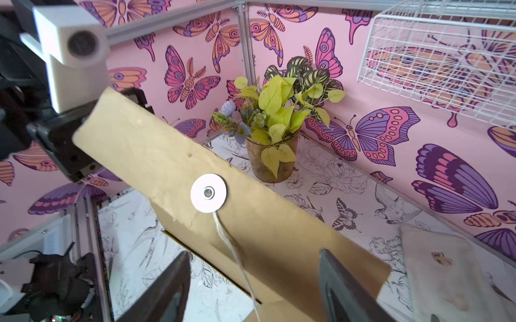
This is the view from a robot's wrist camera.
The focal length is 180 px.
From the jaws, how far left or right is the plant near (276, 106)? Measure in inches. 2.0 in to the right.
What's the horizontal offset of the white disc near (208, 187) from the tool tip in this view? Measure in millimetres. 32 mm to the left.
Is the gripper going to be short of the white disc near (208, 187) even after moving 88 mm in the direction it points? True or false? False.
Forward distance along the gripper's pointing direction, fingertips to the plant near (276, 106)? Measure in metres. 0.357 m.
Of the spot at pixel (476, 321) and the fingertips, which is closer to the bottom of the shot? The spot at pixel (476, 321).
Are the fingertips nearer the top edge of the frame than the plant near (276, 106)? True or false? False.
